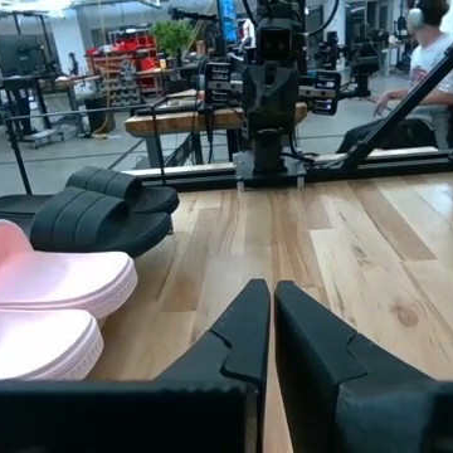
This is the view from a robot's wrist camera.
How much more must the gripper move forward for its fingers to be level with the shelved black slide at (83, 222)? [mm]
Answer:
289 millimetres
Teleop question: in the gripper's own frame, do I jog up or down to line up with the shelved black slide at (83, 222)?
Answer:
down
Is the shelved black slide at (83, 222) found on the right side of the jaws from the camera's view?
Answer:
nope
